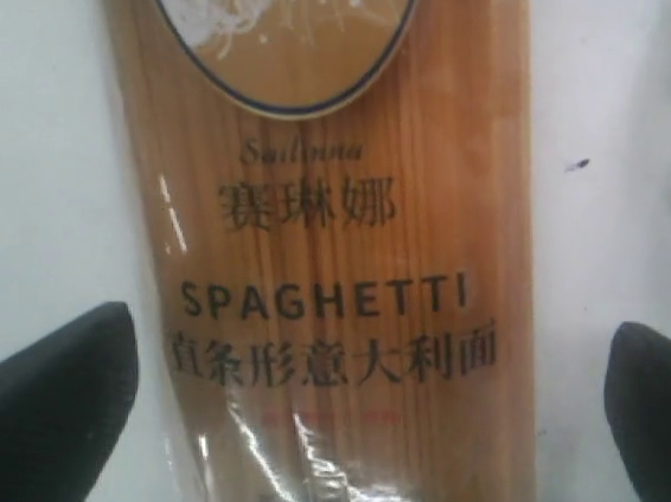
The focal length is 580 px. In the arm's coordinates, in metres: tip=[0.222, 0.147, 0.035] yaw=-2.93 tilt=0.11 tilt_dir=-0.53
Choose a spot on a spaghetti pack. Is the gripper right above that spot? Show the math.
Spaghetti pack: pixel (345, 237)
Going straight down, the gripper lands at: (375, 355)
Error right in the picture ~ -0.007 m
Error up in the picture ~ 0.026 m
Picture right, in the arm's axes = (cos(yaw), sin(yaw)) = (cos(-2.93), sin(-2.93)) = (-0.978, -0.210)
Picture up, in the arm's axes = (-sin(yaw), cos(yaw)) = (0.210, -0.978)
Move = error right * picture right + error up * picture up = -0.007 * (-0.978, -0.210) + 0.026 * (0.210, -0.978) = (0.012, -0.024) m
Target = tip + move = (0.222, 0.147) + (0.012, -0.024) = (0.234, 0.123) m
Length of the move = sqrt(0.012**2 + (-0.024)**2) = 0.027 m
Lined up (within 0.02 m)? 0.027 >= 0.02, so no
